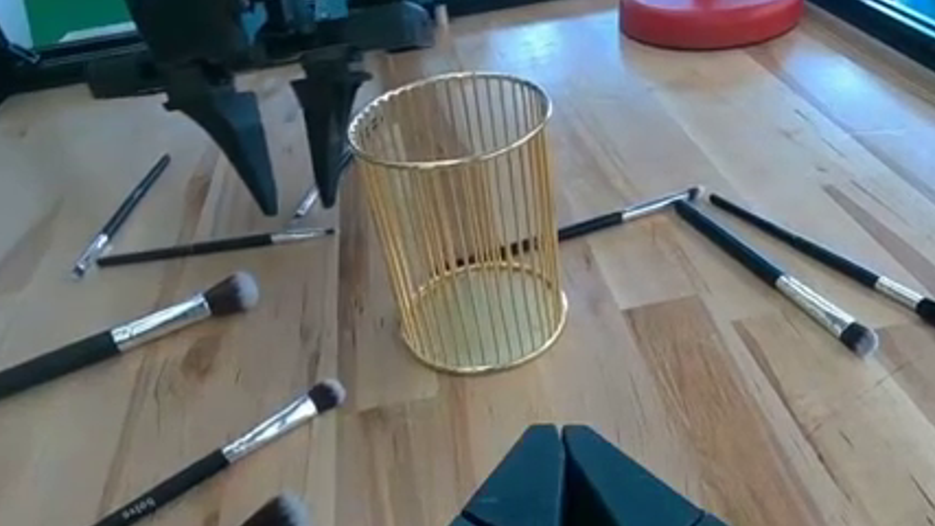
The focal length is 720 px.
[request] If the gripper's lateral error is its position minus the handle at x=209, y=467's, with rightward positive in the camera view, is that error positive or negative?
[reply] Positive
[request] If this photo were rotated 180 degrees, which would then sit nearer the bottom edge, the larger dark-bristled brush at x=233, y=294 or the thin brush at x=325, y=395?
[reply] The larger dark-bristled brush
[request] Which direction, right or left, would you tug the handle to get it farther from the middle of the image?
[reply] Left
